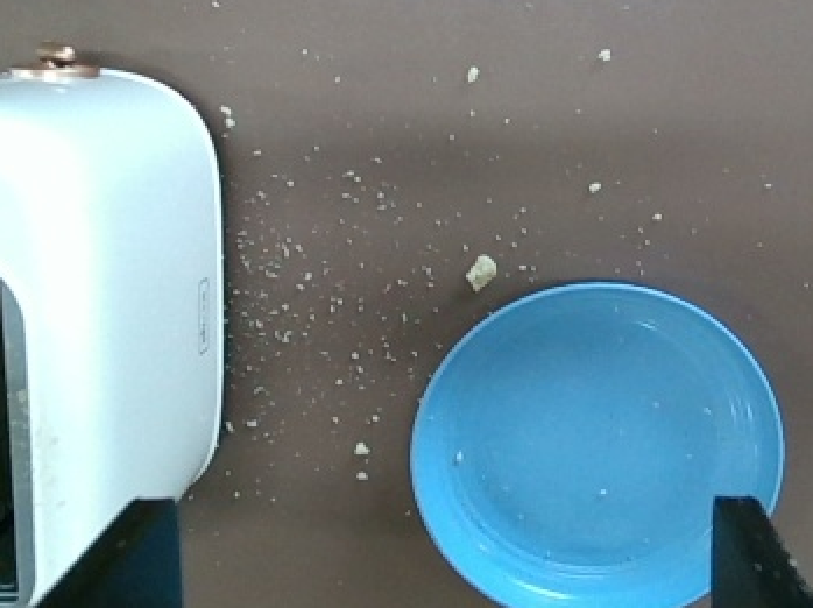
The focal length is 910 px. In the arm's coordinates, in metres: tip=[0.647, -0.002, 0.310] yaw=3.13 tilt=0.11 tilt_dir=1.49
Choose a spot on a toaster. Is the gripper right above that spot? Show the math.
Toaster: pixel (29, 213)
Going straight down, the gripper lands at: (491, 175)
Gap right in the image ≈ -0.157 m
Gap up in the image ≈ 0.023 m, ignoring height (the point only appears below the landing spot because of the viewpoint)
Image right, in the arm's axes = (cos(yaw), sin(yaw)) = (cos(3.13), sin(3.13)) = (-1.000, 0.012)
Image up, in the arm's axes = (-sin(yaw), cos(yaw)) = (-0.012, -1.000)
Move = gap right × image right + gap up × image up = -0.157 × (-1.000, 0.012) + 0.023 × (-0.012, -1.000) = (0.157, -0.025) m
Goal = tip + move = (0.647, -0.002) + (0.157, -0.025) = (0.804, -0.027) m
Distance to move = √(0.157² + (-0.025)²) = 0.159 m
Lined up (within 0.02 m)? 0.159 ≥ 0.02, so no
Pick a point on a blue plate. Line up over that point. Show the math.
Blue plate: pixel (583, 427)
Going straight down, the gripper lands at: (491, 175)
Gap right in the image ≈ 0.047 m
Gap up in the image ≈ -0.140 m
Image right, in the arm's axes = (cos(yaw), sin(yaw)) = (cos(3.13), sin(3.13)) = (-1.000, 0.012)
Image up, in the arm's axes = (-sin(yaw), cos(yaw)) = (-0.012, -1.000)
Move = gap right × image right + gap up × image up = 0.047 × (-1.000, 0.012) + (-0.140) × (-0.012, -1.000) = (-0.045, 0.141) m
Goal = tip + move = (0.647, -0.002) + (-0.045, 0.141) = (0.602, 0.139) m
Distance to move = √((-0.045)² + 0.141²) = 0.148 m
Lined up before moving (within 0.02 m)? 0.148 ≥ 0.02, so no
